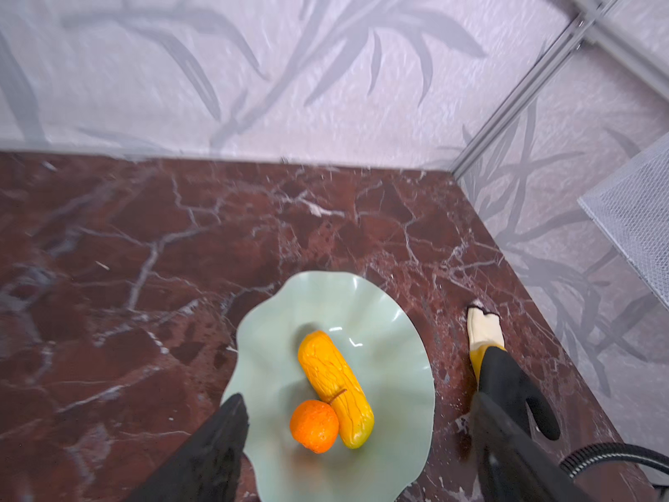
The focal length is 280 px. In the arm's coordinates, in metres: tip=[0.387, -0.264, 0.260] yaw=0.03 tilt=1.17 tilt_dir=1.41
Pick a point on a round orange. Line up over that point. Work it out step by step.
Round orange: pixel (313, 422)
Spot straight below the gripper: (258, 457)
Error right in the image ≈ 0.047 m
Error up in the image ≈ 0.028 m
Image right, in the arm's axes = (cos(yaw), sin(yaw)) = (cos(0.03), sin(0.03)) = (1.000, 0.030)
Image up, in the arm's axes = (-sin(yaw), cos(yaw)) = (-0.030, 1.000)
Move = error right * image right + error up * image up = 0.047 * (1.000, 0.030) + 0.028 * (-0.030, 1.000) = (0.046, 0.029) m
Target = tip + move = (0.387, -0.264) + (0.046, 0.029) = (0.433, -0.235) m
Distance to move = sqrt(0.046^2 + 0.029^2) = 0.054 m
Lined up to begin with (within 0.02 m)? 0.054 >= 0.02, so no
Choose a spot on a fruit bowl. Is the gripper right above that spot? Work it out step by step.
Fruit bowl: pixel (333, 302)
Spot straight below the gripper: (258, 457)
Error right in the image ≈ 0.064 m
Error up in the image ≈ 0.157 m
Image right, in the arm's axes = (cos(yaw), sin(yaw)) = (cos(0.03), sin(0.03)) = (1.000, 0.030)
Image up, in the arm's axes = (-sin(yaw), cos(yaw)) = (-0.030, 1.000)
Move = error right * image right + error up * image up = 0.064 * (1.000, 0.030) + 0.157 * (-0.030, 1.000) = (0.059, 0.159) m
Target = tip + move = (0.387, -0.264) + (0.059, 0.159) = (0.446, -0.105) m
Distance to move = sqrt(0.059^2 + 0.159^2) = 0.170 m
Lined up (within 0.02 m)? 0.170 >= 0.02, so no
